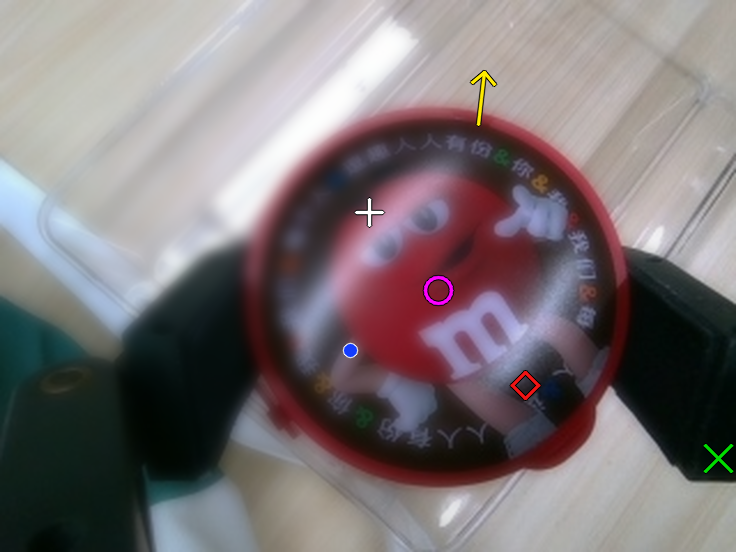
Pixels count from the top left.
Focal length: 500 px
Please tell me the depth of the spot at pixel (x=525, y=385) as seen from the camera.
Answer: 7.0 cm.
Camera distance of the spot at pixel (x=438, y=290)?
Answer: 7.2 cm.
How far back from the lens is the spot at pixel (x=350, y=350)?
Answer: 7.2 cm.
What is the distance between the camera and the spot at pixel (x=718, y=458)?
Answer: 6.9 cm.
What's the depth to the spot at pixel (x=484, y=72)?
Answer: 24.8 cm.
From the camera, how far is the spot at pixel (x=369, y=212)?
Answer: 7.6 cm.
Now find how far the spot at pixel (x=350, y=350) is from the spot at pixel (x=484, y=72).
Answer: 21.8 cm.
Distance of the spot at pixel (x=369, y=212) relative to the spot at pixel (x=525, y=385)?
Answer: 3.4 cm.
